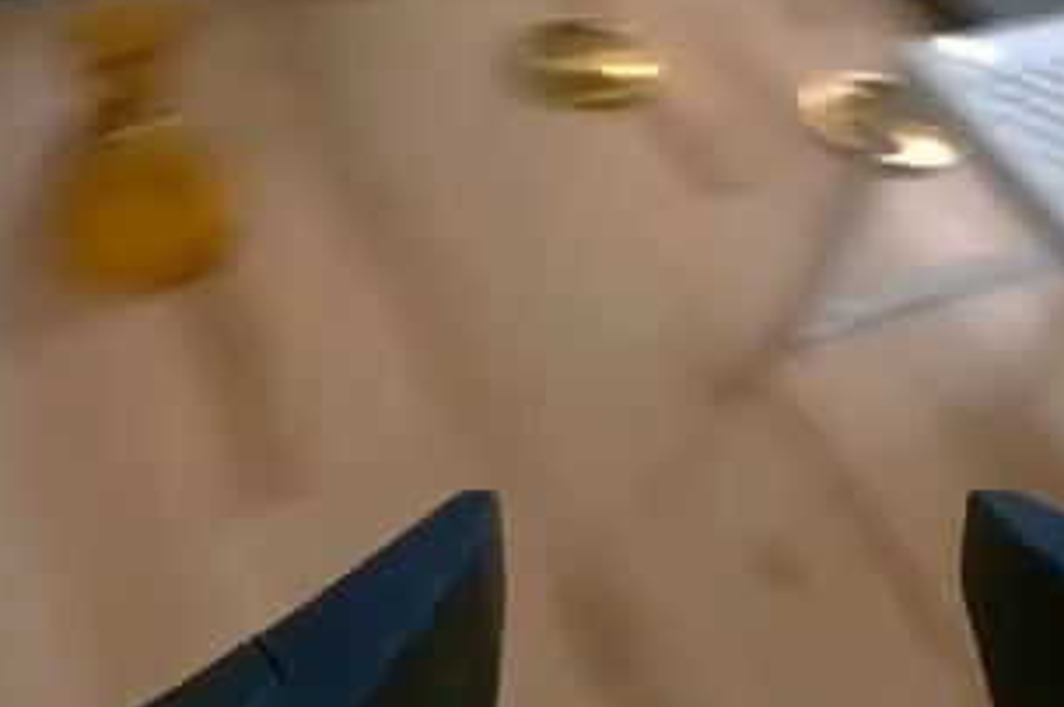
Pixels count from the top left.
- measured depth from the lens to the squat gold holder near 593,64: 527 mm
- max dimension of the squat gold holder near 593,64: 72 mm
